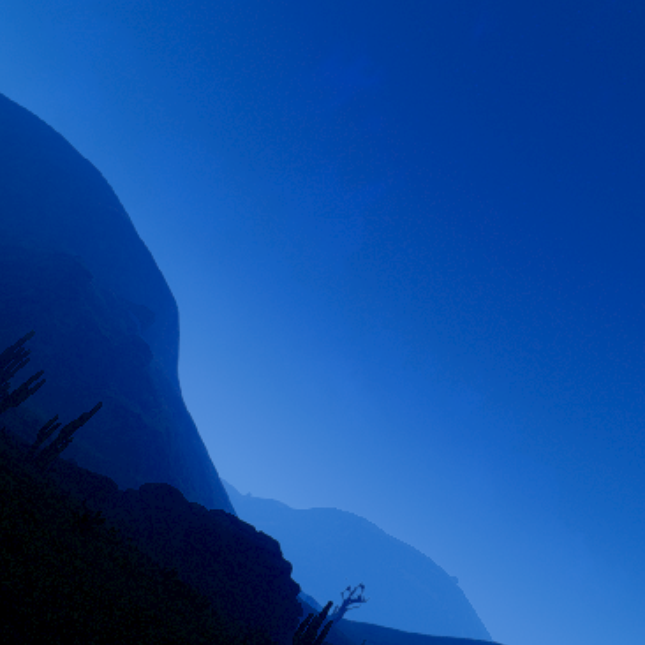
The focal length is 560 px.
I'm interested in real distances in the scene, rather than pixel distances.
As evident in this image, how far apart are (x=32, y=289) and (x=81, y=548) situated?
245 ft

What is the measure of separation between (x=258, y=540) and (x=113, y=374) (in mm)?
46519

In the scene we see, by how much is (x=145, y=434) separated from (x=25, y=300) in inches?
880

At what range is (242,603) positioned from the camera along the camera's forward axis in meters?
36.9

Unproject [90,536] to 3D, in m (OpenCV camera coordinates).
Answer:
(-5.50, 5.17, 15.14)

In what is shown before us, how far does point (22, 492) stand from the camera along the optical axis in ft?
45.7

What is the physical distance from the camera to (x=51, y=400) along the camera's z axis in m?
69.2

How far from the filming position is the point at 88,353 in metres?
78.8

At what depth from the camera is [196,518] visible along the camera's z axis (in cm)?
3932

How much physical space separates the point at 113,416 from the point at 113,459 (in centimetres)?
604

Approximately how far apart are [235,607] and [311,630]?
42.4 feet

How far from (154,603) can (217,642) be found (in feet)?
9.97

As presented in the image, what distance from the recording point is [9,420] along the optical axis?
51.3 m

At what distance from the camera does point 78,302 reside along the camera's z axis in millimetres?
84696

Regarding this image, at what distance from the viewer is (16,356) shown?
41.1m

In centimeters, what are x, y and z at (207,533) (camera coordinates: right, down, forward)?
(-686, 1302, 3753)

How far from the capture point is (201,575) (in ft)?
118

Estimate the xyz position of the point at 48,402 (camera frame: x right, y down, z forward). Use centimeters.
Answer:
(-2971, 863, 6872)
